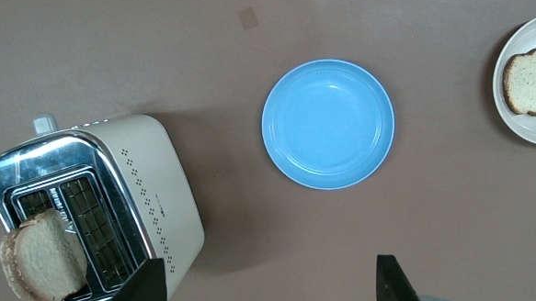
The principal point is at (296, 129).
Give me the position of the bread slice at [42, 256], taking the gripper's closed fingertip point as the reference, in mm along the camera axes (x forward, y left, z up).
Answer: (223, 268, -77)
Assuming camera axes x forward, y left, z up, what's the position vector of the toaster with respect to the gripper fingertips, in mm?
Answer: (229, 195, 13)
